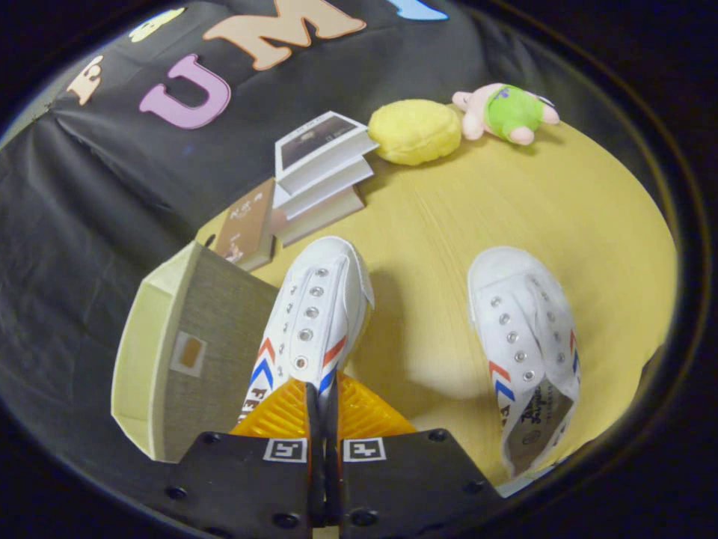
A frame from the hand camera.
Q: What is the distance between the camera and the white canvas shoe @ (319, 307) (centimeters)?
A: 14.9 cm.
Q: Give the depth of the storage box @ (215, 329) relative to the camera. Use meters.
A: 0.200 m.
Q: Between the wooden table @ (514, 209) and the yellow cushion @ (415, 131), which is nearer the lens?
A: The wooden table.
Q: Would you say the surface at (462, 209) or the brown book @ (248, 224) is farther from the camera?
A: The brown book @ (248, 224).
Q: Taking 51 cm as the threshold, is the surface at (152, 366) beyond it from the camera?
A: No.
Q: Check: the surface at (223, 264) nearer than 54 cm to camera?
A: Yes.
